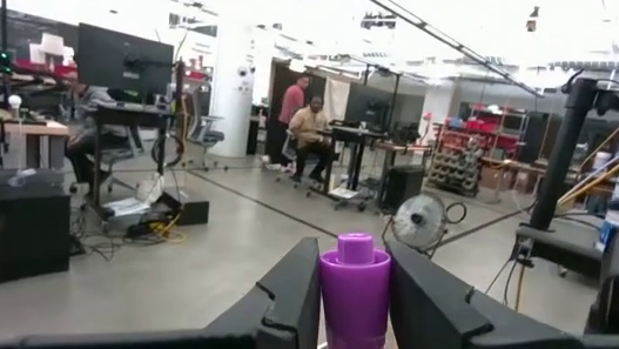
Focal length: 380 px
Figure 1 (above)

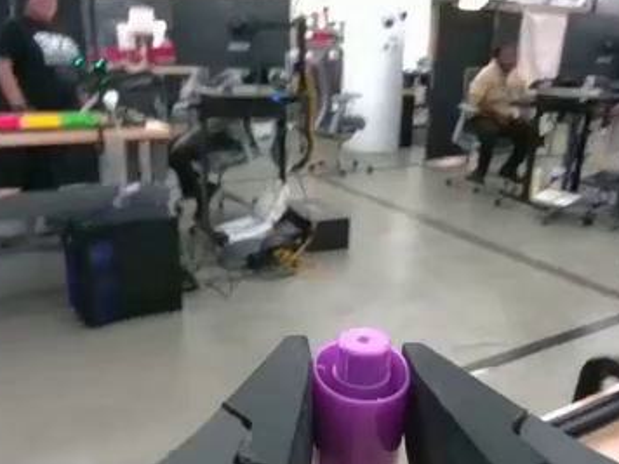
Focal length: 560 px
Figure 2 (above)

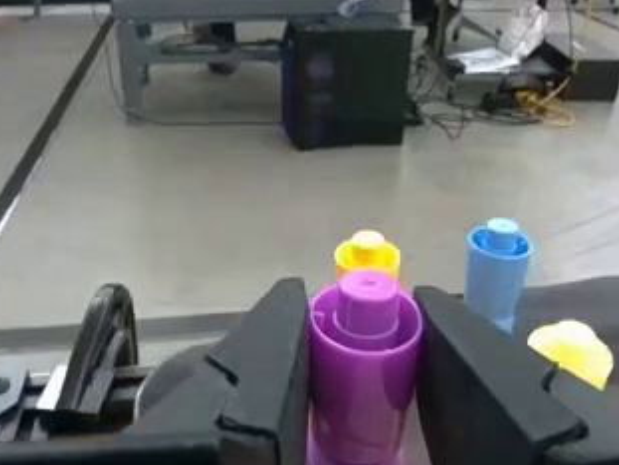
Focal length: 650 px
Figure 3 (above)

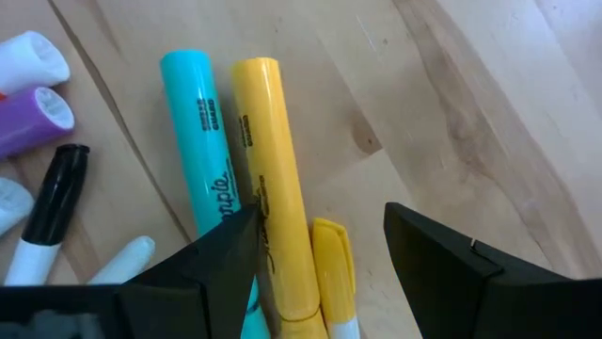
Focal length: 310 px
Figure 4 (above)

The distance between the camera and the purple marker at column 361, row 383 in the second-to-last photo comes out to 0.10 m.
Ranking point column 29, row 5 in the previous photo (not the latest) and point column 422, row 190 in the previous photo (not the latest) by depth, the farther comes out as point column 29, row 5 in the previous photo (not the latest).
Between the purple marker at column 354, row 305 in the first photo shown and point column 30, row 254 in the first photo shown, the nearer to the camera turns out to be the purple marker at column 354, row 305 in the first photo shown.
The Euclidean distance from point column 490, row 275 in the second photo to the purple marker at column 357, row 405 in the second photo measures 3.40 m.
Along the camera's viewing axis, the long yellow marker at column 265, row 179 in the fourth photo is 0.11 m out.
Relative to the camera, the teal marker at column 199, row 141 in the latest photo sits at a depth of 0.11 m.
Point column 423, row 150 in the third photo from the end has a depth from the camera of 6.72 m.
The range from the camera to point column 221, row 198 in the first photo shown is 4.30 m.
